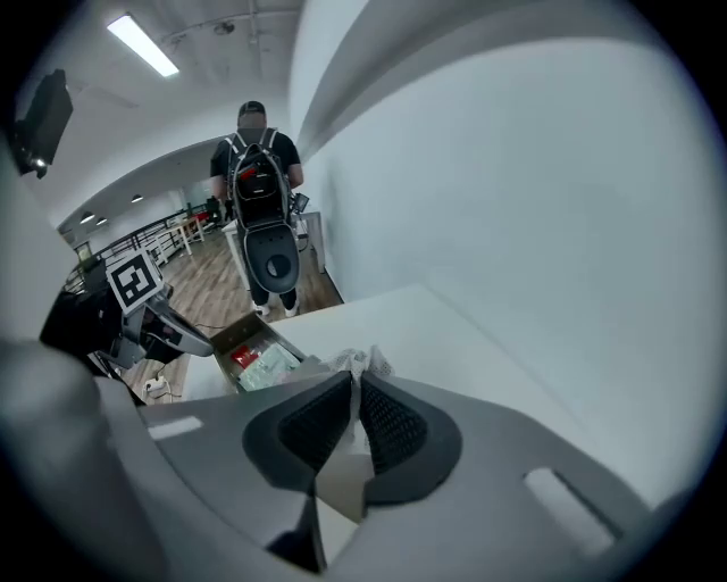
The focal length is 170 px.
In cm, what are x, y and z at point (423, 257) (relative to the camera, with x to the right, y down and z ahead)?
(18.6, -8.5, 47.3)

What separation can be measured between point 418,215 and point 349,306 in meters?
0.32

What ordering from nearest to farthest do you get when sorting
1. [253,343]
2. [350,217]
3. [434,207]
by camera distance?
[253,343] < [434,207] < [350,217]

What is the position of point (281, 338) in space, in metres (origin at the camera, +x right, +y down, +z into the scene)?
(-0.136, 0.090, 0.278)

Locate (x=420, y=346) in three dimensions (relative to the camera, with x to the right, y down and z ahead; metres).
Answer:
(0.121, 0.115, 0.312)

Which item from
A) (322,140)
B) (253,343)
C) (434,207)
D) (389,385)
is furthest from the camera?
(322,140)

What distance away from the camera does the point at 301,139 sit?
1299mm

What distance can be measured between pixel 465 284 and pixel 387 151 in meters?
0.49

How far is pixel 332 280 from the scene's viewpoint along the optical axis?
1.86 metres

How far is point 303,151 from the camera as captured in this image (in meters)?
1.80

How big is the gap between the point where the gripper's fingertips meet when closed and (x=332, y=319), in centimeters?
27.4

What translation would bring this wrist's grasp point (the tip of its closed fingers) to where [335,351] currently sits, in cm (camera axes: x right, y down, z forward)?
(-3.6, 6.7, 19.9)

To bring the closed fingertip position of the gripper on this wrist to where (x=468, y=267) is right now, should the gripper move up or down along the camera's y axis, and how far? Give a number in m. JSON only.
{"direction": "up", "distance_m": 0.096}

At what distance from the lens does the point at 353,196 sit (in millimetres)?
843

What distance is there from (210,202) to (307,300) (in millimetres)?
4796

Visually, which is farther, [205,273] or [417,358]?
[205,273]

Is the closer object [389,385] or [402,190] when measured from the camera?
[389,385]

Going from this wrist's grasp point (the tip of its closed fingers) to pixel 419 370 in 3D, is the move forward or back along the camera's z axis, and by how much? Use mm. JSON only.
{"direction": "forward", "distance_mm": 164}

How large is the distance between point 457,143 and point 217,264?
3.42 meters

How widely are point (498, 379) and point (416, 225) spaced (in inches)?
16.69

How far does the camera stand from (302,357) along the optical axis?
254 mm

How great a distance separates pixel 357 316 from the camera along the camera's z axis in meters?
0.38

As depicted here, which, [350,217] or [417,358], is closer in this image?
[417,358]

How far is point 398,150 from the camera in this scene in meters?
0.44

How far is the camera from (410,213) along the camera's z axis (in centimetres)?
47.6

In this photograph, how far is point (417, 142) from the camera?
0.36 m

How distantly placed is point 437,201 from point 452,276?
188 mm
